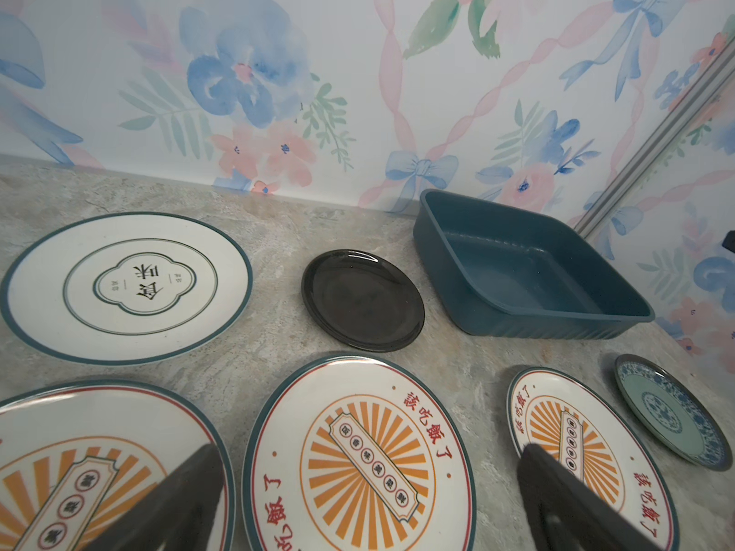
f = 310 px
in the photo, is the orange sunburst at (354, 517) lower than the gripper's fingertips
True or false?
True
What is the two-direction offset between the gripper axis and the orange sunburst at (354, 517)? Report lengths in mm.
Left: 14 mm, down: 154 mm
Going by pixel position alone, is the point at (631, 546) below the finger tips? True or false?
True
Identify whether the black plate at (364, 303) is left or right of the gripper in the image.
Left
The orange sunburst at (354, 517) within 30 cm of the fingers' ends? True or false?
True
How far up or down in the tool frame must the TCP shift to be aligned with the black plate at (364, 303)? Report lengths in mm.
Down: 101 mm
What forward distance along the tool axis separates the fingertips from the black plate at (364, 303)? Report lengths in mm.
255 mm
